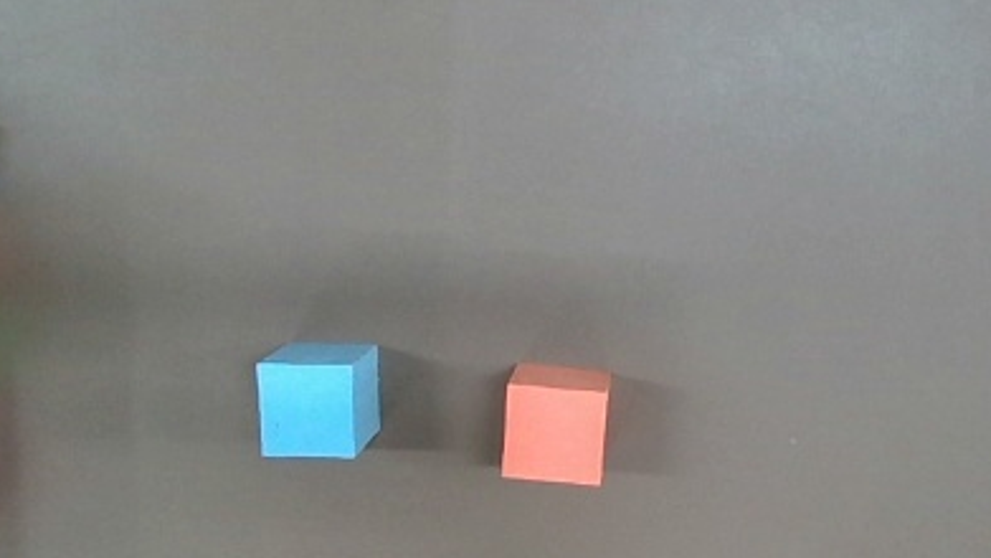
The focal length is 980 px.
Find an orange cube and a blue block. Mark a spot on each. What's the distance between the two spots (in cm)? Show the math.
Orange cube: pixel (556, 402), depth ≈ 59.6 cm
Blue block: pixel (318, 386), depth ≈ 59.1 cm
Difference across the image ≈ 14.4 cm
Depth difference = 59.6 − 59.1 = 0.5 cm
Total distance = √(difference across the image² + depth difference²) = √(14.4² + 0.5²) = 14.4 cm
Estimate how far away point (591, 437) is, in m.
0.60
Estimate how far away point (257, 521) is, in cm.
67.3
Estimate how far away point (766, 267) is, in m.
0.64
